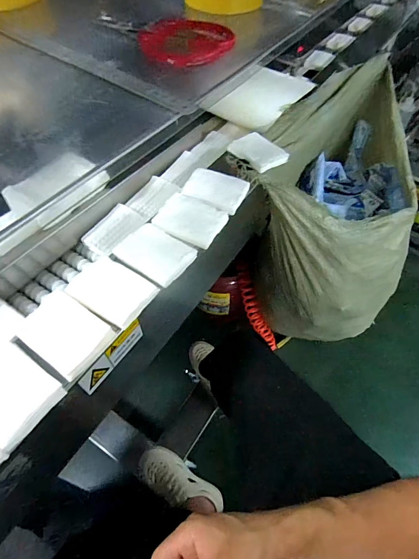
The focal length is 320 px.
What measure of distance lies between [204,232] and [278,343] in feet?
3.164

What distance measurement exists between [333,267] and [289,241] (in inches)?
4.60

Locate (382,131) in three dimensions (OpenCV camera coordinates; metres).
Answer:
(0.572, -0.489, 1.065)

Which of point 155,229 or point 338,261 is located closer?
point 155,229

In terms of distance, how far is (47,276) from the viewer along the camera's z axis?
54.0 centimetres

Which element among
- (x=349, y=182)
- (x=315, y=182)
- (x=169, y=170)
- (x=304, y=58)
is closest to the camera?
(x=169, y=170)

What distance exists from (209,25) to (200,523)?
1.755 ft

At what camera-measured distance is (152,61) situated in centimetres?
33.8

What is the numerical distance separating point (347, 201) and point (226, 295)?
573mm

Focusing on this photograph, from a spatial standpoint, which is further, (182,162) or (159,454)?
(159,454)

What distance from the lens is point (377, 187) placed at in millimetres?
866

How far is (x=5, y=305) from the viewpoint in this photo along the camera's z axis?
472 mm

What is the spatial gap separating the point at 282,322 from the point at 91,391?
74.1cm

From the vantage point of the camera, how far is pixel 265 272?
887 millimetres

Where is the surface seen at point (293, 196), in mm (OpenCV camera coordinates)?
(157, -155, 603)

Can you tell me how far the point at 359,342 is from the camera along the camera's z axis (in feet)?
5.069

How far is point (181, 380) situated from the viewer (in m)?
1.198

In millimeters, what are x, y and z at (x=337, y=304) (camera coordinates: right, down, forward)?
(313, 60, 781)

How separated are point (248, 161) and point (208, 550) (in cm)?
55.7

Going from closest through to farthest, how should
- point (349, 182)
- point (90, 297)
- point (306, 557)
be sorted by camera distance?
point (306, 557)
point (90, 297)
point (349, 182)

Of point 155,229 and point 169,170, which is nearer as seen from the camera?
point 155,229

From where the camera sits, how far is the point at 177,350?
1239mm

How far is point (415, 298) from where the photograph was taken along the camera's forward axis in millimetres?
1666
